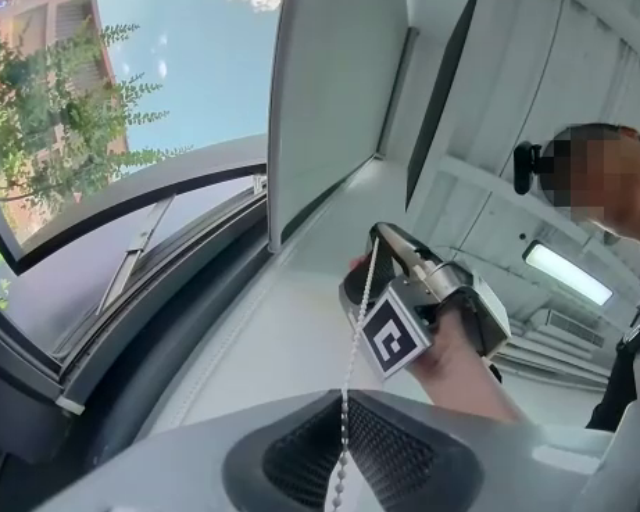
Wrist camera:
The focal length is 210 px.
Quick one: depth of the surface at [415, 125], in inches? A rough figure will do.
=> approximately 41 in
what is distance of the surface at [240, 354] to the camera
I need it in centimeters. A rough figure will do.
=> approximately 22 cm
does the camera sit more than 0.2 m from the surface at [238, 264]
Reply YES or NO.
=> YES
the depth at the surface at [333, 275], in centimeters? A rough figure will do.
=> approximately 35 cm
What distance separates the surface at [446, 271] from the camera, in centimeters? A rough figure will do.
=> approximately 16 cm
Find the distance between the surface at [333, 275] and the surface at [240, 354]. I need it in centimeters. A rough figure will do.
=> approximately 19 cm
